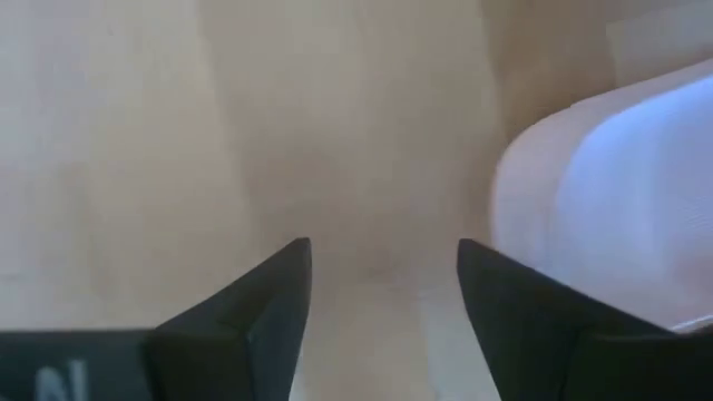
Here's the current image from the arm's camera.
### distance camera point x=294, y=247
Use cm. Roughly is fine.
10 cm

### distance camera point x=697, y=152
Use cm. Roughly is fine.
12 cm

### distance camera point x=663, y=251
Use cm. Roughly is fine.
12 cm

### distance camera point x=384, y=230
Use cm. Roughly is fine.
13 cm

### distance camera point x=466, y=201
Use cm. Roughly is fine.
13 cm

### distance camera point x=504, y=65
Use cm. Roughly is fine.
13 cm

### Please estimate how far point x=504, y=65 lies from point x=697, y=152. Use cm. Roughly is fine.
7 cm

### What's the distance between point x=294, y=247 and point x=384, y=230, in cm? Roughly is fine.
4 cm

